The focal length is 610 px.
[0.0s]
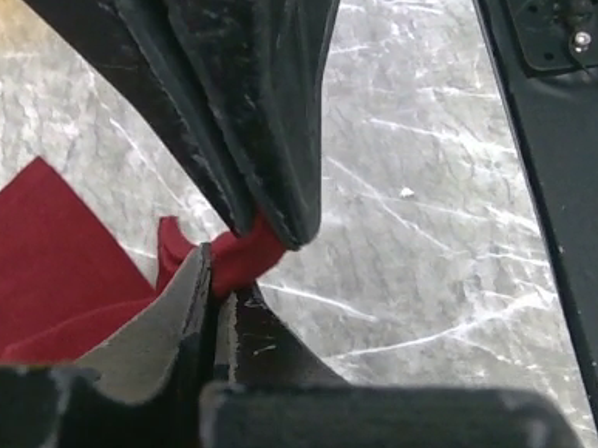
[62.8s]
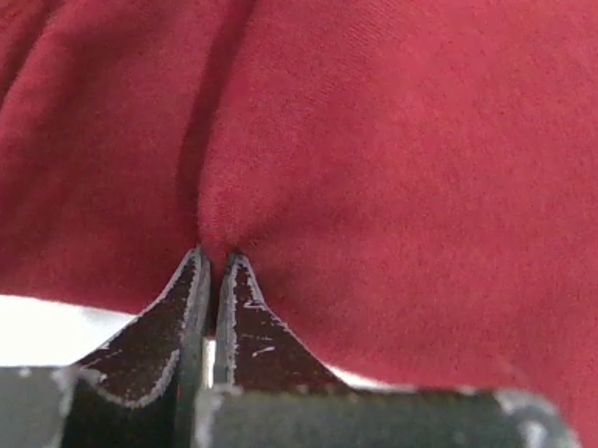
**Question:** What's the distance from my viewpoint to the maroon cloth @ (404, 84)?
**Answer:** Approximately 14.4 cm.

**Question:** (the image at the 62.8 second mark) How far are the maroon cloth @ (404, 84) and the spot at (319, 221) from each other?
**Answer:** Approximately 3.8 cm.

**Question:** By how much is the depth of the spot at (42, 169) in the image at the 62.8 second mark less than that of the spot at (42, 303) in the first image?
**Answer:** 23.4 cm.

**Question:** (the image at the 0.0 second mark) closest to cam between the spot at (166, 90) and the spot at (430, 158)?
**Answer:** The spot at (166, 90).

